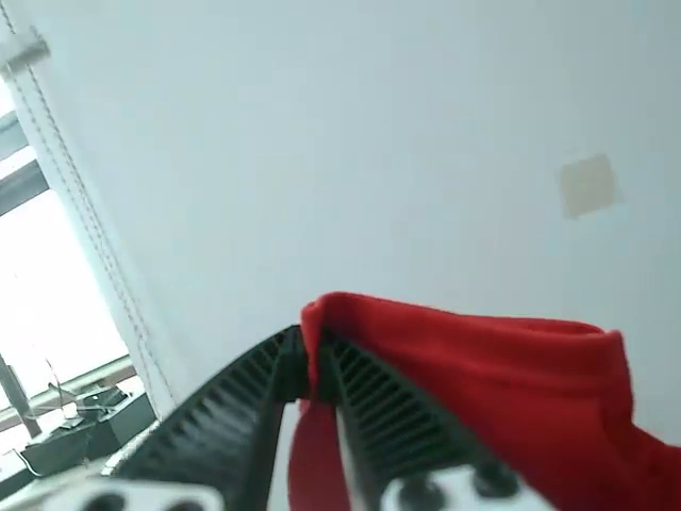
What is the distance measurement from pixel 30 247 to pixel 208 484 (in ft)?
7.425

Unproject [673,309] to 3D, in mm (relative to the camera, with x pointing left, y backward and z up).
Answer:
(-397, -571, -63)

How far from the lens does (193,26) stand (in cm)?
55.8

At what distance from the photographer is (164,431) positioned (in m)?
0.091

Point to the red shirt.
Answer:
(479,372)

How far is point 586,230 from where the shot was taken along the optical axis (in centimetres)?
57.2

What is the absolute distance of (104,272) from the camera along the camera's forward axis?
2.052 ft

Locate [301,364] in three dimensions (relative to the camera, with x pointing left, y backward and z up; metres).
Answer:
(0.010, -0.125, -0.028)

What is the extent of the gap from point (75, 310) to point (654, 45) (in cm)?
209.8

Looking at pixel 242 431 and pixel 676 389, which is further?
pixel 676 389

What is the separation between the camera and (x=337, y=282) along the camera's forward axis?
614mm

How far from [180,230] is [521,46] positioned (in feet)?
1.512

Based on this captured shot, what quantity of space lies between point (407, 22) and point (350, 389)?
527mm

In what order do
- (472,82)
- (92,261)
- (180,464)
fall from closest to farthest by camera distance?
(180,464) < (472,82) < (92,261)

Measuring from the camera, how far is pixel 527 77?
0.542 metres

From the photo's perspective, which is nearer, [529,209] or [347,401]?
[347,401]

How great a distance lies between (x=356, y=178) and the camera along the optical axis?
23.03 inches

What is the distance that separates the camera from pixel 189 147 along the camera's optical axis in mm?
592
